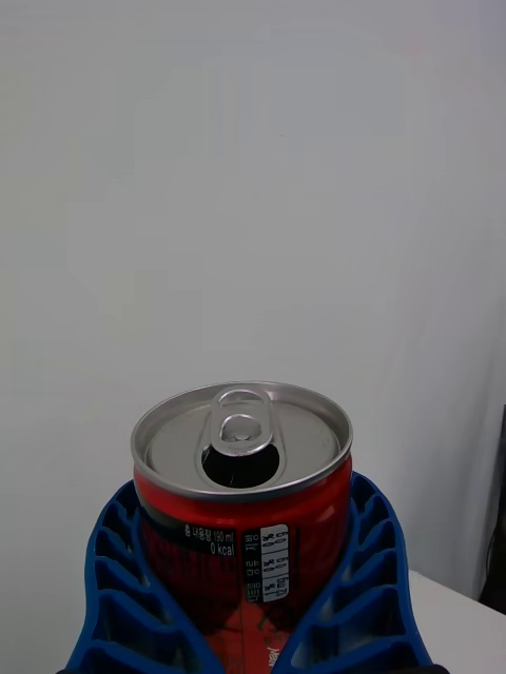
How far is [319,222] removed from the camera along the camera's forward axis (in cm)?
35.6

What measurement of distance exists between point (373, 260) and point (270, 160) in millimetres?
177

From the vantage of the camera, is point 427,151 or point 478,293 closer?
point 427,151

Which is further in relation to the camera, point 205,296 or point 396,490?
point 396,490

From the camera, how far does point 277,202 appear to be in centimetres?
31.7

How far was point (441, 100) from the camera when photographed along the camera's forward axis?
47.8 cm

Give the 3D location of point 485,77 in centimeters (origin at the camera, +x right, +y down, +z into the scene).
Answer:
(30.5, -34.3, 53.6)

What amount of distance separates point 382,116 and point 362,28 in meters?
0.076

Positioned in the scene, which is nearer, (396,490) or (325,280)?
(325,280)

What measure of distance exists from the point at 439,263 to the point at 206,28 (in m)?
0.404

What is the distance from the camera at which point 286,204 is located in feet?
1.061

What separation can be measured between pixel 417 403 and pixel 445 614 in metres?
0.280

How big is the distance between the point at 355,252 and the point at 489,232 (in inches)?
13.65

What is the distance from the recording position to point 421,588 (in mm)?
589

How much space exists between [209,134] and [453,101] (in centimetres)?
38.6

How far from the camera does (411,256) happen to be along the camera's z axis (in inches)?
19.32

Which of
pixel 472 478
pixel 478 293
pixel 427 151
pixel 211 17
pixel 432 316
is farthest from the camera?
pixel 472 478

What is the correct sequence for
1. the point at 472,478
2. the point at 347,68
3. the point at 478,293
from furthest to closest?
the point at 472,478 → the point at 478,293 → the point at 347,68

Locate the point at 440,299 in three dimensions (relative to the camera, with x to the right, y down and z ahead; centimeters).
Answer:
(25.5, -5.4, 55.8)

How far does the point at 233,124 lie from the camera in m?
0.281

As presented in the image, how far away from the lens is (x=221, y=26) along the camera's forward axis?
0.265 meters

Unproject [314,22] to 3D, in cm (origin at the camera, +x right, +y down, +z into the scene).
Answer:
(4.8, -24.4, 31.6)

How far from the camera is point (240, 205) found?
29.6 centimetres
